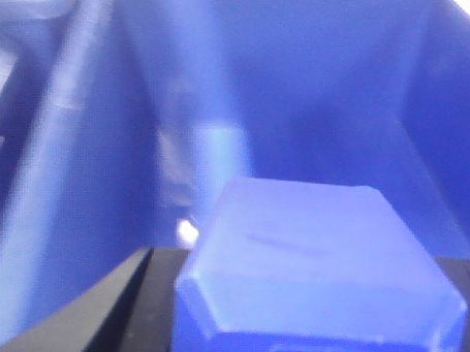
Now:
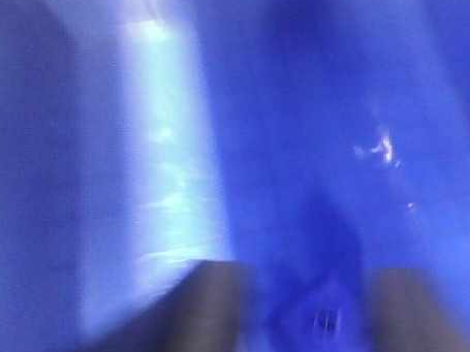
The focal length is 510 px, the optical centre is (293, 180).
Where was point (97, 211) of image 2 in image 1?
[165, 230]
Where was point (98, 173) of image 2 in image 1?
[166, 208]
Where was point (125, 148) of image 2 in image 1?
[187, 194]
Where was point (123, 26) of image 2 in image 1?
[192, 119]
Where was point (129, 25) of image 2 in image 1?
[197, 119]
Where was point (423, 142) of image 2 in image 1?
[409, 205]
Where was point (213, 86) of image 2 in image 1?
[253, 161]
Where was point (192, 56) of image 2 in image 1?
[239, 143]
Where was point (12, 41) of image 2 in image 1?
[128, 108]
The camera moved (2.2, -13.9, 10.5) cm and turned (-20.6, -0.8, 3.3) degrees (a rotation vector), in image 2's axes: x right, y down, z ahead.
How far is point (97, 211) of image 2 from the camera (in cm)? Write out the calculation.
In image 1: (165, 230)
Lens distortion: small
Without the rotation = (165, 230) rotated by (20.6, 0.8, -3.3) degrees = (167, 51)
Shift in y = 51 − 211 = -160 px
Pixels from centre = 51 − 180 = -129 px
Depth = (focal length × move down − pixels from centre × move ahead) ÷ shift = (510 × (-13.9) − (-129) × 10.5) ÷ (-160) = (-7089 − (-1354.5)) ÷ (-160) = -5734.5 ÷ (-160) = 35.8 cm
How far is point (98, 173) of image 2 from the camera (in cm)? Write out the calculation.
In image 1: (166, 208)
Lens distortion: small
Without the rotation = (166, 208) rotated by (20.6, 0.8, -3.3) degrees = (165, 28)
Shift in y = 28 − 173 = -145 px
Pixels from centre = 28 − 180 = -152 px
Depth = (focal length × move down − pixels from centre × move ahead) ÷ shift = (510 × (-13.9) − (-152) × 10.5) ÷ (-145) = (-7089 − (-1596)) ÷ (-145) = -5493 ÷ (-145) = 37.9 cm
